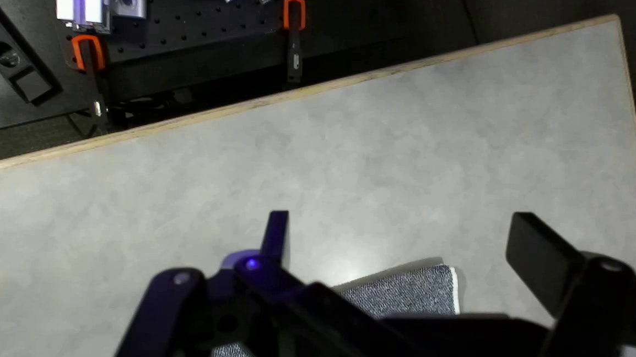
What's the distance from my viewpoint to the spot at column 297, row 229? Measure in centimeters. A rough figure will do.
55cm
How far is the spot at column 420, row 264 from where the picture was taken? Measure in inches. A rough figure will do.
23in
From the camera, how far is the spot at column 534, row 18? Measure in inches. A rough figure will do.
58in
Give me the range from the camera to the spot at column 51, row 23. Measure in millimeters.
471mm
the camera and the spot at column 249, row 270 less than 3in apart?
no
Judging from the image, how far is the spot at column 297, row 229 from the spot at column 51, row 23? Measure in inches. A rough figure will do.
15in
